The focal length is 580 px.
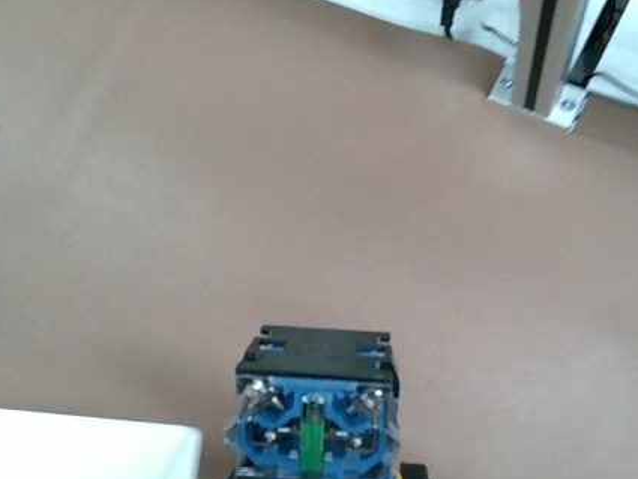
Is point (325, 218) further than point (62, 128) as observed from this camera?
No

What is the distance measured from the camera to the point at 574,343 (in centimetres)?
46.0

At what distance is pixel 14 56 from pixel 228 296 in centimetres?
40.0

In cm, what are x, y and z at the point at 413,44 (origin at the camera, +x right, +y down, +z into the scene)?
(9.5, -19.3, 58.6)

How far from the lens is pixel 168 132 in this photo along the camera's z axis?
2.046 feet

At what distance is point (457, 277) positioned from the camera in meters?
0.503

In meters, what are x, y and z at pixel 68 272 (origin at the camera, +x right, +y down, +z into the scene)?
(-0.249, 0.034, 0.601)

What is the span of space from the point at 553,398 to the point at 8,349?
0.516m

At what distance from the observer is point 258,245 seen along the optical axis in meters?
0.559

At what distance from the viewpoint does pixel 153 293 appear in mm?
570

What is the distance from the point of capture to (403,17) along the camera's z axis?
1.956 ft

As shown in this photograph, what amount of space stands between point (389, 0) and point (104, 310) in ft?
1.377

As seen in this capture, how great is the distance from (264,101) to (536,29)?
0.279m

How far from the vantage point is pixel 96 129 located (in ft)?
2.124

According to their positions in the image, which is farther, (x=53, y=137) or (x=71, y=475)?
(x=53, y=137)

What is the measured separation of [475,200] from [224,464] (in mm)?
323

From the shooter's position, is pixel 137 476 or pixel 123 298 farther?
pixel 123 298

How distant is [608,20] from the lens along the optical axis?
519 mm

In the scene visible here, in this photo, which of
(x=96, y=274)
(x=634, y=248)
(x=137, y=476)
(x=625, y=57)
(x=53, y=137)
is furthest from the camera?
(x=53, y=137)

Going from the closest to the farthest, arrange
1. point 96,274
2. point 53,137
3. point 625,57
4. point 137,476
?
point 137,476 < point 625,57 < point 96,274 < point 53,137

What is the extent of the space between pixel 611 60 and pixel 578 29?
0.127 meters

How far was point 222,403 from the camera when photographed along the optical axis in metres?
0.519

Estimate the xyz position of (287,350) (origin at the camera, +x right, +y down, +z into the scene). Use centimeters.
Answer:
(-0.7, 2.7, 14.1)
